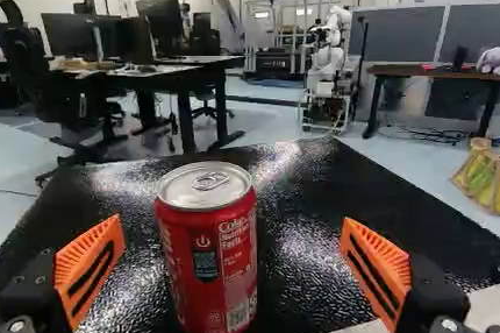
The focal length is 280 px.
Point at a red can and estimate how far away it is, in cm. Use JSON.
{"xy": [205, 203], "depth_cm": 14.5}
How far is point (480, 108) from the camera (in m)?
2.62
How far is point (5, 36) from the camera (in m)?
1.47
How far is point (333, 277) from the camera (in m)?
0.23
